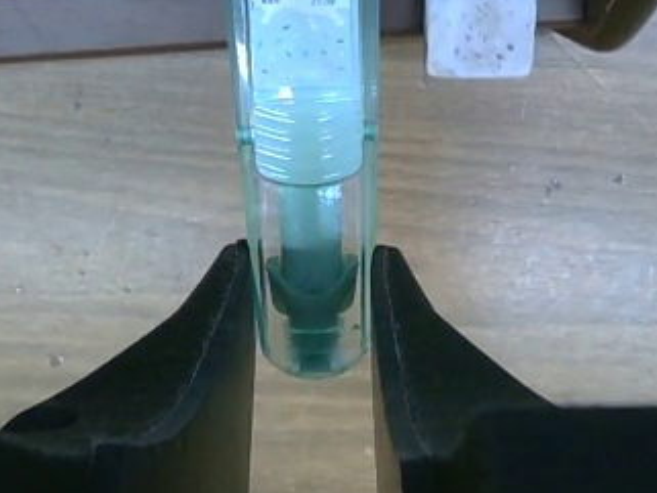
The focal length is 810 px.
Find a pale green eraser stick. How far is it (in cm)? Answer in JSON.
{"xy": [305, 76], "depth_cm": 13.4}
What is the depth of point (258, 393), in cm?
23.1
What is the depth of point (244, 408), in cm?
12.1
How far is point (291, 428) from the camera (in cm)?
23.3
